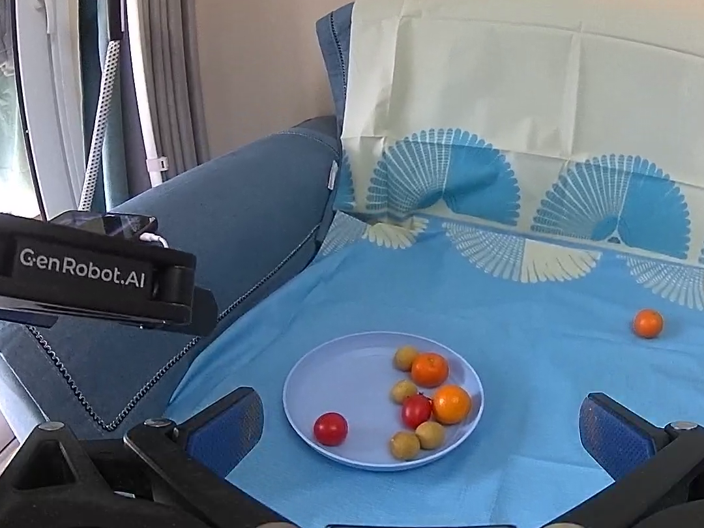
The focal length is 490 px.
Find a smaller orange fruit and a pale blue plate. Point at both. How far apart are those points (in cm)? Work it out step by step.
Smaller orange fruit: pixel (450, 399), depth ≈ 44.3 cm
Pale blue plate: pixel (349, 376), depth ≈ 50.4 cm
Gap across the image ≈ 10.4 cm
Depth gap = 50.4 − 44.3 = 6.1 cm
Distance = √(gap across the image² + depth gap²) = √(10.4² + 6.1²) = 12.1 cm
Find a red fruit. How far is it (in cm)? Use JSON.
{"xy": [418, 408], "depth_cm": 44.0}
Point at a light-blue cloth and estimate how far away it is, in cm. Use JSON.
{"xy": [544, 343], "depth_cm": 56.8}
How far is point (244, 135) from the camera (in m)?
1.093
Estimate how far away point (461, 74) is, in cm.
73.8
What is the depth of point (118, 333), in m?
0.384
